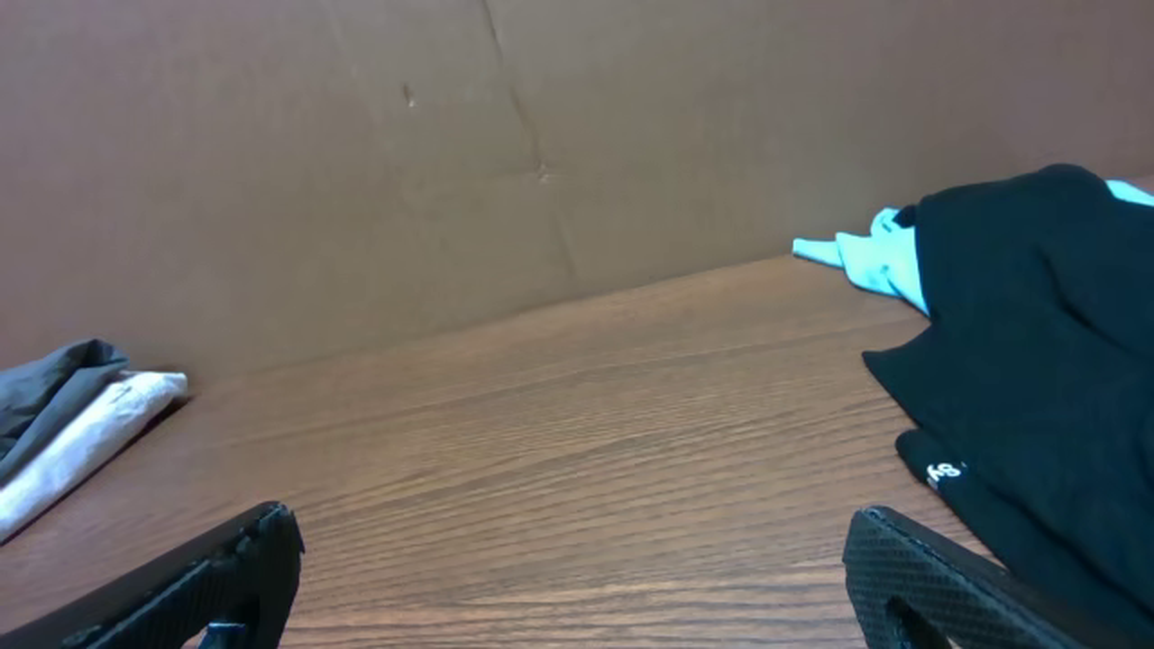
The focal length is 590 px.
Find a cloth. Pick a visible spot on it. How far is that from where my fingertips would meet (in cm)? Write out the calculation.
Where the fingertips would meet: pixel (570, 536), depth ≈ 9.5 cm
Cloth: pixel (137, 395), depth ≈ 65.3 cm
Ahead = object depth - fingertip depth = 65.3 - 9.5 = 55.8 cm
Right of the fingertips ≈ -48.8 cm
Down from the fingertips ≈ 4.8 cm
Total distance = sqrt(ahead^2 + right^2 + down^2) = sqrt(55.8^2 + (-48.8)^2 + 4.8^2) = 74.3 cm
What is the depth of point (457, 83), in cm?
55.8
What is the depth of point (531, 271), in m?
0.644
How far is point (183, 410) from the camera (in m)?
0.699
